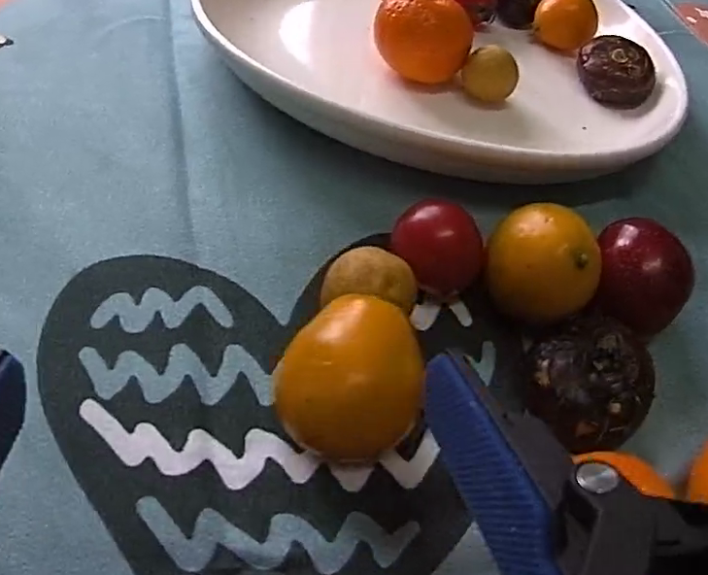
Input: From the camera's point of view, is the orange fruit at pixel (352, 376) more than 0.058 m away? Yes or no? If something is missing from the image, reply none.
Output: yes
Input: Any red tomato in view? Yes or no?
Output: yes
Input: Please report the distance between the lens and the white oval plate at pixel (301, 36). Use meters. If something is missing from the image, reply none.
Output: approximately 0.277 m
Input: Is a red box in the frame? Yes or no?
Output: no
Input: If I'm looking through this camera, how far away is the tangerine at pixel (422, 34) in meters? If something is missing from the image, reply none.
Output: approximately 0.238 m
